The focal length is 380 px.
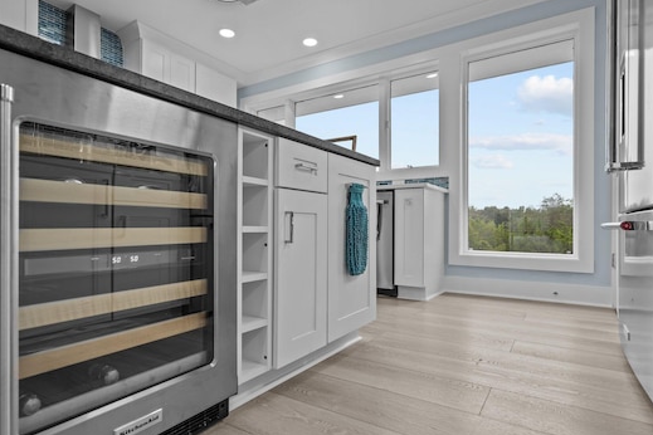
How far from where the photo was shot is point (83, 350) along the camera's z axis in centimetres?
81

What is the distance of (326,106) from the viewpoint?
4.82 meters

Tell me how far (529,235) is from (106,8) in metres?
4.40

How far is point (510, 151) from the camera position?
3479 millimetres

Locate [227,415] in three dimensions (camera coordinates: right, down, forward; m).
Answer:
(-0.31, 0.62, 1.16)

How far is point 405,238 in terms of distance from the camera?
3209 mm

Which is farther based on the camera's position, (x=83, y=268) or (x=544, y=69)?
(x=544, y=69)

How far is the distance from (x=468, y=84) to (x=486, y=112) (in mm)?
325

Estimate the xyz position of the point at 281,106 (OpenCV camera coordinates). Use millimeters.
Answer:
(-623, -1519, 5243)

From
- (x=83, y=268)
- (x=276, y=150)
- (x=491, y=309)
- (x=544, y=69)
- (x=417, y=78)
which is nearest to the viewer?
(x=83, y=268)

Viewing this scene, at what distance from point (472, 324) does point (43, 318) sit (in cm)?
221

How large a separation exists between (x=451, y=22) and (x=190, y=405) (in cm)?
390

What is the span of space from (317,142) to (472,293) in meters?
2.50

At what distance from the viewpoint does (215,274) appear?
42.3 inches

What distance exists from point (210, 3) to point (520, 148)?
3.14 metres

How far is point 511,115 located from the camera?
3.50m

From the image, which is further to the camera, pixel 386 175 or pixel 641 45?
pixel 386 175

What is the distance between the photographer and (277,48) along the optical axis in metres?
4.49

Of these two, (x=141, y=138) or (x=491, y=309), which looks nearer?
(x=141, y=138)

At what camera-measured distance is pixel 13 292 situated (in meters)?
0.62

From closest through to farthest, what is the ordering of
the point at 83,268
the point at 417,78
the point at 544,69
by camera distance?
the point at 83,268, the point at 544,69, the point at 417,78

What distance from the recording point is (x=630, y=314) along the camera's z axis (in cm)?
155

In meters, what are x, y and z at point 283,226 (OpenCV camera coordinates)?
(-0.15, 0.03, 1.35)
